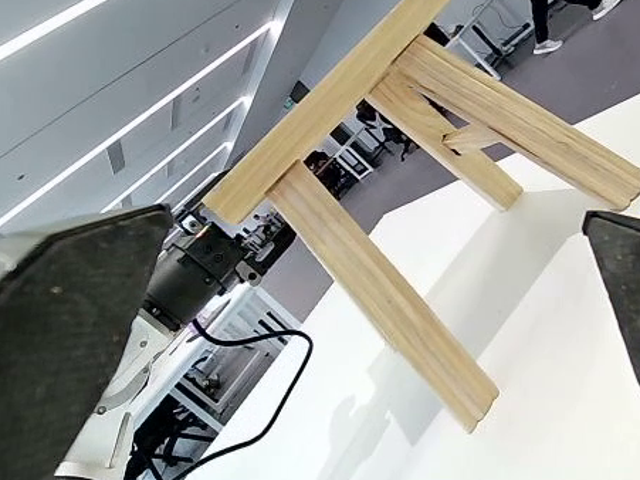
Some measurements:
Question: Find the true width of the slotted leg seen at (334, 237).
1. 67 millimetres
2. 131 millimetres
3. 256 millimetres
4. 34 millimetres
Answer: 4

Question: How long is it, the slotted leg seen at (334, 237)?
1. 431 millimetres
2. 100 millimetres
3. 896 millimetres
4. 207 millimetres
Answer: 4

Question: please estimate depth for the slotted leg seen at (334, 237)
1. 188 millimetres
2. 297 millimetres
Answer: 2

